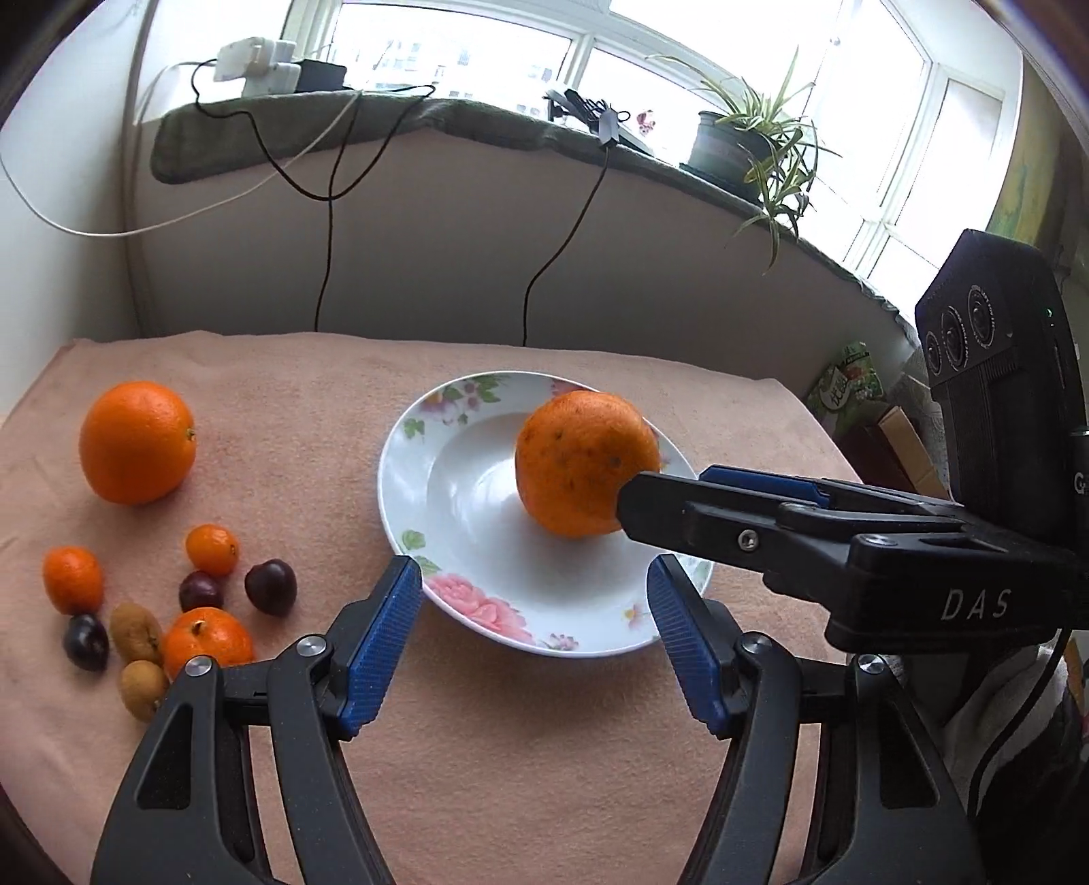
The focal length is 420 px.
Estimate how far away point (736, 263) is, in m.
0.501
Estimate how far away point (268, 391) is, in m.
0.233
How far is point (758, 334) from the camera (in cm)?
61.6
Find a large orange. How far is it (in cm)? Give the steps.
Pixel: (584, 444)
Endpoints: (540, 523), (623, 399)
Apparent size = √((623 − 540)² + (523 − 399)²) = 149 px
Physical size ≈ 7.2 cm
Depth = focal length × physical size / apparent size = 420 × 7.2 / 149 = 20.3 cm
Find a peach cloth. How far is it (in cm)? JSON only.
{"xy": [501, 766], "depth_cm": 13.1}
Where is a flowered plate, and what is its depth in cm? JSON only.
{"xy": [538, 591], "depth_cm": 18.8}
